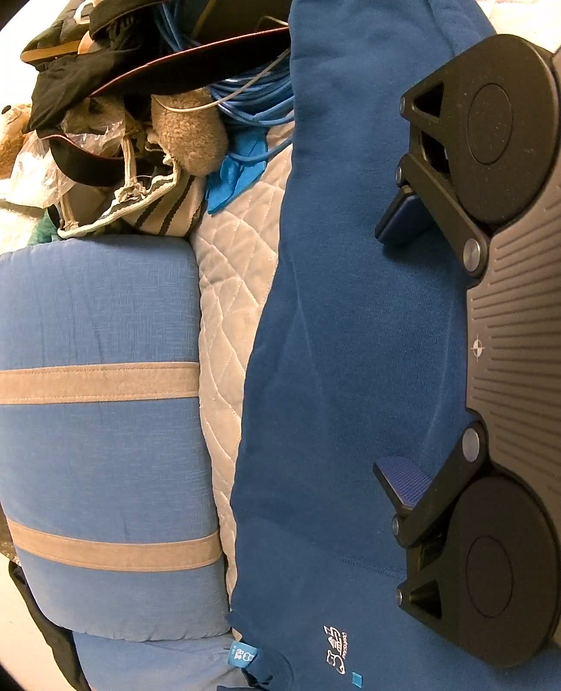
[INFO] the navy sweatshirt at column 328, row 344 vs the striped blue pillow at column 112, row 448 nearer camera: navy sweatshirt
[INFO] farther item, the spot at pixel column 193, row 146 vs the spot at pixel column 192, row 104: spot at pixel column 193, row 146
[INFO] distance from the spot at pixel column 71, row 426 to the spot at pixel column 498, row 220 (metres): 0.40
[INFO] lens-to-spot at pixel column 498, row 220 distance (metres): 0.05
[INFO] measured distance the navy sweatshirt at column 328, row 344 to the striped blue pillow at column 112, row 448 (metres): 0.29
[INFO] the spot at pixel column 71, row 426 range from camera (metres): 0.29
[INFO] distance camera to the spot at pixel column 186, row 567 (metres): 0.32
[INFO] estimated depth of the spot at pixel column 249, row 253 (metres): 0.27
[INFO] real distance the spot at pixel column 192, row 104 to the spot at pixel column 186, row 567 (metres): 0.51
